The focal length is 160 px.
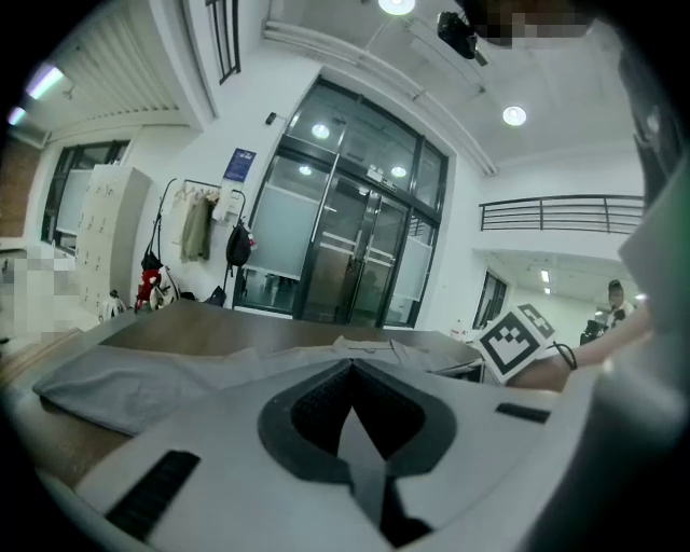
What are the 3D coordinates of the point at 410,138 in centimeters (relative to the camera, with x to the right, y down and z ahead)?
(137.1, -310.0, 282.6)

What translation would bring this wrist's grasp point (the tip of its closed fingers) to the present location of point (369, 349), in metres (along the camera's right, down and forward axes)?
(0.053, 0.153, 0.336)

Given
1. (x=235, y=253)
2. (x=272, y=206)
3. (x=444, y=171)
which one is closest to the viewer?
(x=235, y=253)

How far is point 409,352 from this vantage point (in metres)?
0.47

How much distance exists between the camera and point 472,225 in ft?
11.04

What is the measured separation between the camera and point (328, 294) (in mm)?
2611

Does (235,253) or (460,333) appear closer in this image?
(235,253)

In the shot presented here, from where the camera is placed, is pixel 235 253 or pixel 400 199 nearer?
pixel 235 253

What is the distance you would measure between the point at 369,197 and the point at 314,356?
276.2cm

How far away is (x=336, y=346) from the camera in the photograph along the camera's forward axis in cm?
41.0

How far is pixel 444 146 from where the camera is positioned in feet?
9.41

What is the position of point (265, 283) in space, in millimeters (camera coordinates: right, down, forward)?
(-1237, 70, 2300)

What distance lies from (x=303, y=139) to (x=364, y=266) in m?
2.35

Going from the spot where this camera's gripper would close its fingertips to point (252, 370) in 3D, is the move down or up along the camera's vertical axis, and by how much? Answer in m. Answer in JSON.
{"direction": "down", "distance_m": 0.106}

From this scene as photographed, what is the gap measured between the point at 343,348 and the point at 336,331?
12.6 centimetres

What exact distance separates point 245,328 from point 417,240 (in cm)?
338.7

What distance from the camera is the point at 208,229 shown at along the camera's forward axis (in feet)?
4.77

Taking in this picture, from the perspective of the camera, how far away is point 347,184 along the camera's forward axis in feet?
8.00

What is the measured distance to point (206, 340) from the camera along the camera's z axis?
269 millimetres

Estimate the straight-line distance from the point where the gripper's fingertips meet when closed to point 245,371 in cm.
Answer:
24.2

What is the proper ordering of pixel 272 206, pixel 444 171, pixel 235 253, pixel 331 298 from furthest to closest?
pixel 444 171
pixel 331 298
pixel 272 206
pixel 235 253

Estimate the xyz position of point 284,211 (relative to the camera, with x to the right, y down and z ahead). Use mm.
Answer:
(-933, -971, 2193)

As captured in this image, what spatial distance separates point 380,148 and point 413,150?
36.46 inches

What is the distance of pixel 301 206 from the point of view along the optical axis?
2.27 m

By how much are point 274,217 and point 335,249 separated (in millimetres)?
1042

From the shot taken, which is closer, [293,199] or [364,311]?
[293,199]

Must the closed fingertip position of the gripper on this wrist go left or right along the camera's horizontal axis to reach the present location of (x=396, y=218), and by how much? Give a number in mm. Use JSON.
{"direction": "right", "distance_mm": 883}
